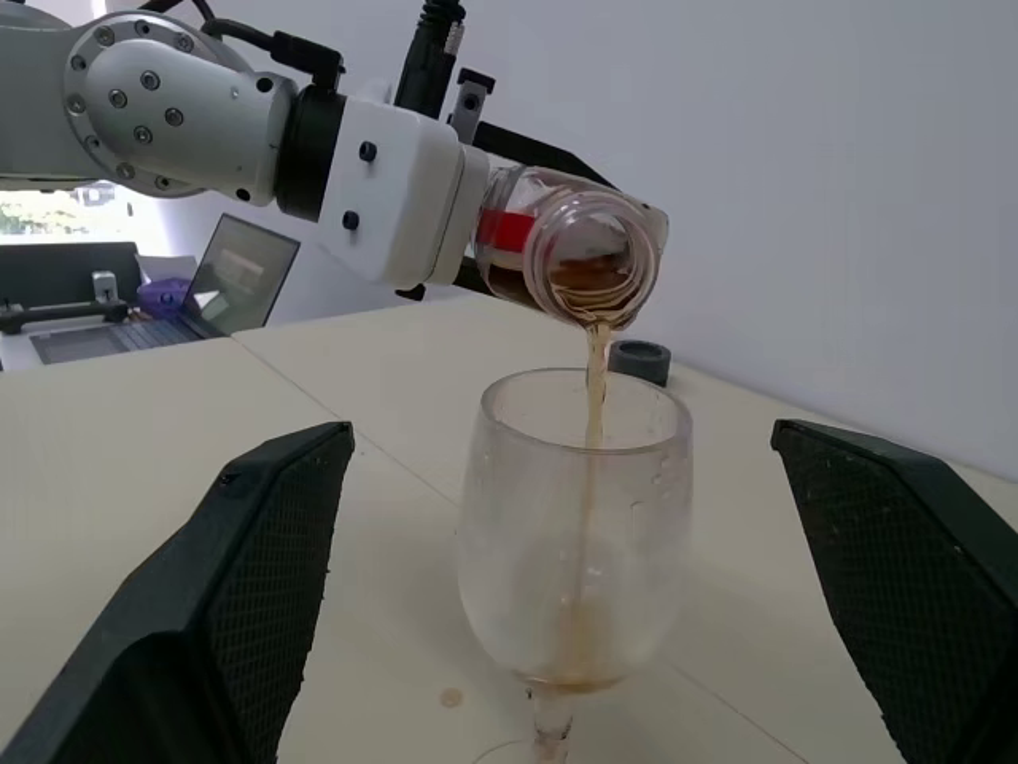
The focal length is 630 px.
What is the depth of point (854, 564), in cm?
8.1
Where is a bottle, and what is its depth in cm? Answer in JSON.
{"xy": [567, 247], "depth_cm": 17.5}
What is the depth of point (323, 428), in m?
0.096
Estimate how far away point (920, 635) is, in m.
0.069
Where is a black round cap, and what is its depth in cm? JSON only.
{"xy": [641, 358], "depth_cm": 64.0}
